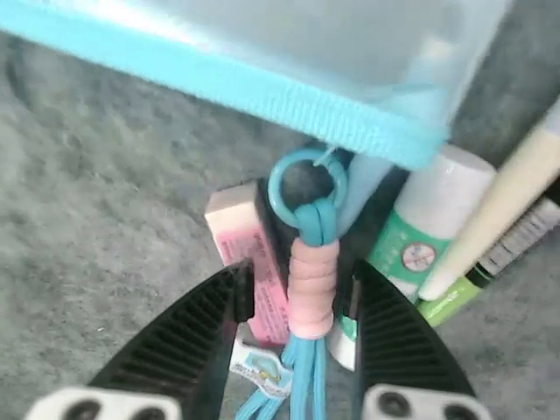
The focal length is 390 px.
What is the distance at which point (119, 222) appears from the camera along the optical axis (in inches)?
5.77

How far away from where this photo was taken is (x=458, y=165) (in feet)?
0.381

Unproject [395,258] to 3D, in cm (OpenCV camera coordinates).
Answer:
(3.6, 1.6, 13.3)

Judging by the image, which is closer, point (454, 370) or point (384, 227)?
point (454, 370)

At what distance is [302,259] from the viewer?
123 millimetres

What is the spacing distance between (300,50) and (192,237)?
0.076 meters

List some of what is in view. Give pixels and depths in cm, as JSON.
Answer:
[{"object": "green pen", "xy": [455, 298], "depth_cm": 14.4}, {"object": "pink bead", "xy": [314, 290], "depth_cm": 12.4}, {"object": "pink eraser", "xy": [237, 227], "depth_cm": 12.8}, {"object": "cream pencil", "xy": [507, 201], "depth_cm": 12.5}, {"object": "green-and-white glue stick", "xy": [429, 220], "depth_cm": 12.4}]

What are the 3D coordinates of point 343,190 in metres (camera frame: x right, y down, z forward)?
(0.017, -0.006, 0.122)

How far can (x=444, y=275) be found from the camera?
137 mm

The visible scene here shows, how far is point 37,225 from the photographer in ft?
0.483

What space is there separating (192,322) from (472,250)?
0.306 feet

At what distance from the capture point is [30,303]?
0.163 metres

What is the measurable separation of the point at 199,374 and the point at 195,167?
0.075 meters

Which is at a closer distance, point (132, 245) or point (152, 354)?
point (152, 354)

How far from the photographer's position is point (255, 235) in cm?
12.9

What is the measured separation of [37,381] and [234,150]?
0.150 meters

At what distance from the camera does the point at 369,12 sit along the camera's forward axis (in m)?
0.119

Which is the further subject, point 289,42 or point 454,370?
point 289,42
